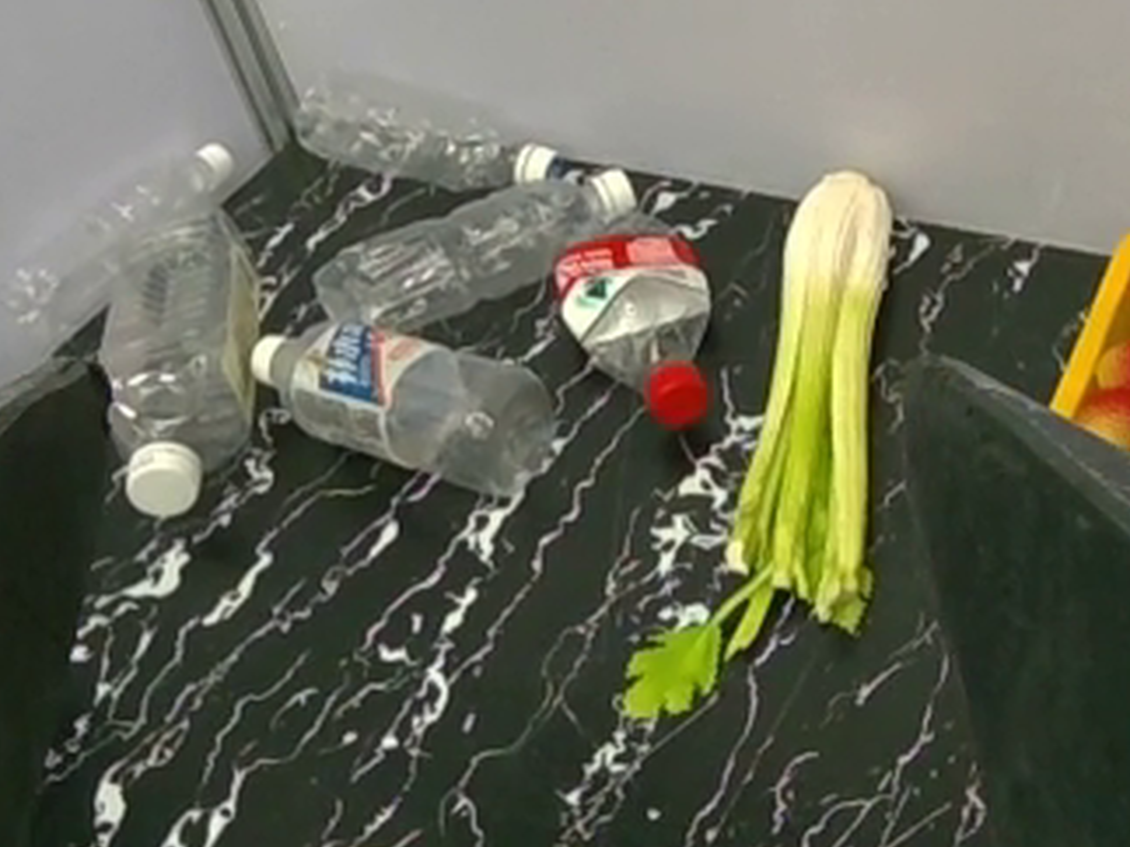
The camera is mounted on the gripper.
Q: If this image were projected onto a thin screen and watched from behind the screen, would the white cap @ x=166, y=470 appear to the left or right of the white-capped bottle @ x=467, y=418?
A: Right.
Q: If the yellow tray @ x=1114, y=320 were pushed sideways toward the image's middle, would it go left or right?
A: Left.
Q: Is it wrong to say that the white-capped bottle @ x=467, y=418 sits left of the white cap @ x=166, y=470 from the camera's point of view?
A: Yes.
